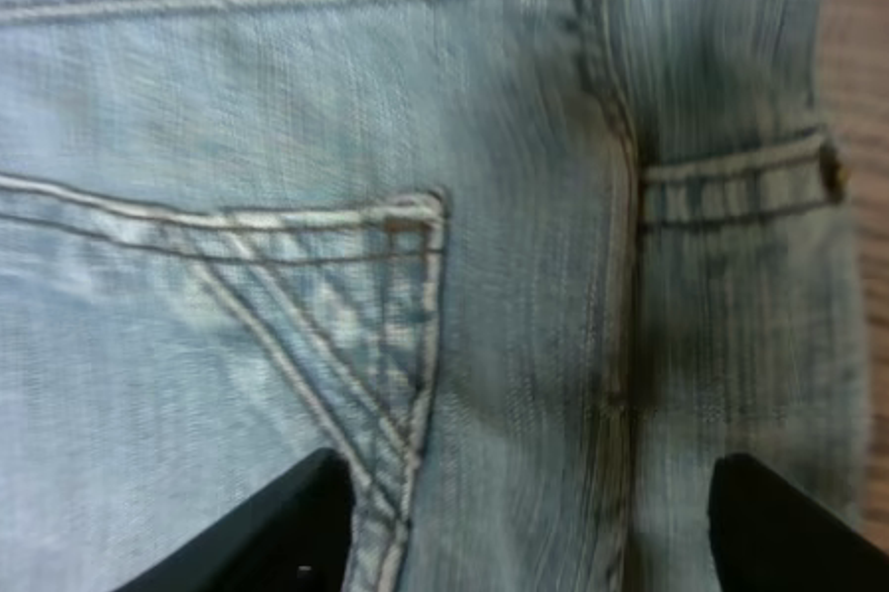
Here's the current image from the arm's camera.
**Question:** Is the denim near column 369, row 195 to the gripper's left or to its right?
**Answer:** Left

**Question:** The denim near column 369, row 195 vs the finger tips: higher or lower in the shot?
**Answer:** Higher

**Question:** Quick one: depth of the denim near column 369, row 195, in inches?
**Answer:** About 4.8 inches

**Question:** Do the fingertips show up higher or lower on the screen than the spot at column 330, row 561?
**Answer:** Higher

